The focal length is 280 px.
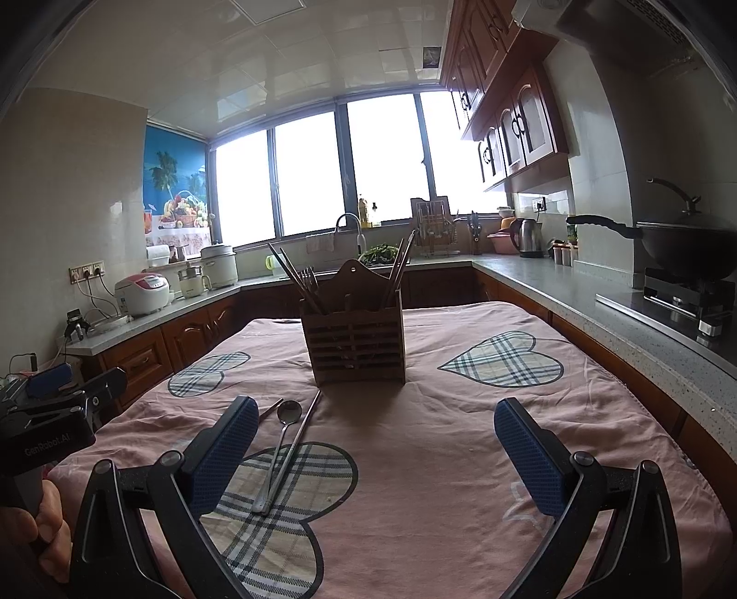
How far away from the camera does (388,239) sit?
200.3cm

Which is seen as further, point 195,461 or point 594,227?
point 594,227

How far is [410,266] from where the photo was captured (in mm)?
1510

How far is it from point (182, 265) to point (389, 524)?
2.13m

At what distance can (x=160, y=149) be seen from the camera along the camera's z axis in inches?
58.16

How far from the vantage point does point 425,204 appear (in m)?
1.77

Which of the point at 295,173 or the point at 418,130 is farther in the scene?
the point at 295,173

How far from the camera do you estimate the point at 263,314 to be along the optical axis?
1693 millimetres

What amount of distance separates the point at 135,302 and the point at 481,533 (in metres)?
1.57

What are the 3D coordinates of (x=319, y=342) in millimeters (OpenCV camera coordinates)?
(-81, 39, 413)

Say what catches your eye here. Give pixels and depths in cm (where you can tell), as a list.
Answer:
- pink tablecloth [461,415]: 30.9 cm
- slatted wooden utensil holder [357,348]: 41.1 cm
- wok [682,240]
- metal chopstick [295,445]: 28.9 cm

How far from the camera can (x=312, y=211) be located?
2.25 m

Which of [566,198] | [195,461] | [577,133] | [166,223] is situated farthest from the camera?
[166,223]

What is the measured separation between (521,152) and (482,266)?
611 millimetres

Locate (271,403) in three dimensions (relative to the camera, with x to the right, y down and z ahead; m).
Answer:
(-0.150, 0.128, 0.382)

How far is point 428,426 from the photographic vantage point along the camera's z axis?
11.73 inches

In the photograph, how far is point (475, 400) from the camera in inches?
13.07

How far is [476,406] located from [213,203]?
9.221ft
